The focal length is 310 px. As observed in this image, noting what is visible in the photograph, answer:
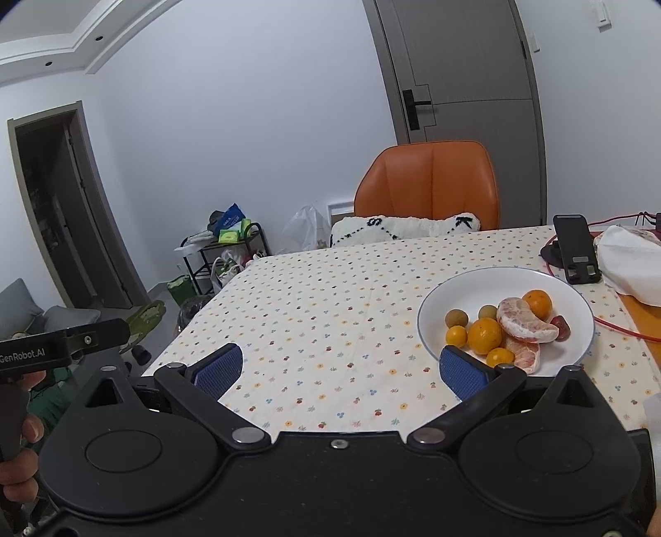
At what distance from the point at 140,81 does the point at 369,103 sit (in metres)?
1.841

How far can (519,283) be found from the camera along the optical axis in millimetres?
360

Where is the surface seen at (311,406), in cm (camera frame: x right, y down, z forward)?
(-3.1, 14.3, 30.7)

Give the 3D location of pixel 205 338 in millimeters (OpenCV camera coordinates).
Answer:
(-222, 109, 471)

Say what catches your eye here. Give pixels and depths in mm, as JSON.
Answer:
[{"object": "table", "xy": [331, 314], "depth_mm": 456}]

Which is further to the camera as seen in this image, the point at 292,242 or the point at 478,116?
the point at 292,242

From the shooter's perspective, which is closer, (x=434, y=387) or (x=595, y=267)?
(x=434, y=387)

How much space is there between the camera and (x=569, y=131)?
41.77 inches

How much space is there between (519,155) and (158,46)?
8.619 feet

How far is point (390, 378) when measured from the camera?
0.318 metres

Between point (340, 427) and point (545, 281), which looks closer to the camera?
point (340, 427)

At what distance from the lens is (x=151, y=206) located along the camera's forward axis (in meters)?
2.259

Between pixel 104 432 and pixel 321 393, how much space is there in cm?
29.5

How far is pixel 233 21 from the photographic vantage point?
4.655 feet

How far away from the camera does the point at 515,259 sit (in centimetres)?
46.3

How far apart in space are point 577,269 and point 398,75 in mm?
1545

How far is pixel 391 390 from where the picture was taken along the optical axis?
30.2 cm

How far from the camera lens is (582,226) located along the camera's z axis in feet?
1.248
